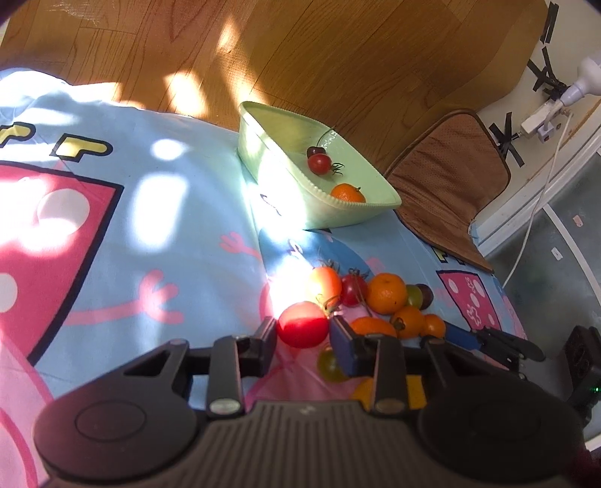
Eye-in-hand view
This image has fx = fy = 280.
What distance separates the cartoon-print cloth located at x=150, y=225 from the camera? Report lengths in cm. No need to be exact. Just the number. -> 17
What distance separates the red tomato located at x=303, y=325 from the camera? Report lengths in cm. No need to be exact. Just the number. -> 15
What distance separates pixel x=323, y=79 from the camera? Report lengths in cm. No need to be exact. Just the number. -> 33
